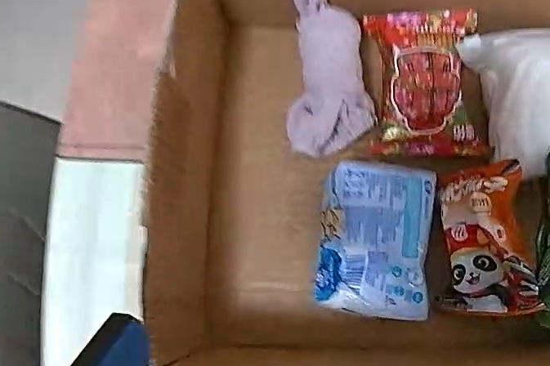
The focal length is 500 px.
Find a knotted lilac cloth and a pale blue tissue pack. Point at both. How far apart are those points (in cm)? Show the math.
Knotted lilac cloth: pixel (325, 73), depth ≈ 31.3 cm
Pale blue tissue pack: pixel (375, 241), depth ≈ 29.0 cm
Offset in the image plane ≈ 10.7 cm
Depth offset = 31.3 - 29.0 = 2.3 cm
Total distance = √(offset in the image plane² + depth offset²) = √(10.7² + 2.3²) = 10.9 cm
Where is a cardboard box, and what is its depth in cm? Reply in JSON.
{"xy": [190, 188], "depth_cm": 28.7}
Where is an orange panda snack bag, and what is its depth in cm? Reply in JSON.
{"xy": [481, 241], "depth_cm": 28.7}
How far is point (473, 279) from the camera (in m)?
0.29
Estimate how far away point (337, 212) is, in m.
0.31
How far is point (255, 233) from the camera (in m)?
0.33
